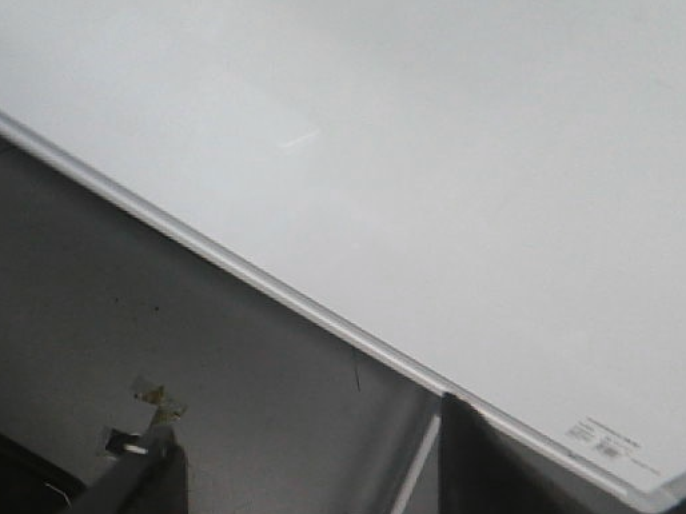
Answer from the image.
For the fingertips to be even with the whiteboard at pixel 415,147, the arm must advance 0.29 meters.
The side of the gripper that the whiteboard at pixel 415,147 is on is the right.
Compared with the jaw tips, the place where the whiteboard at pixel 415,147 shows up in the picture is higher.
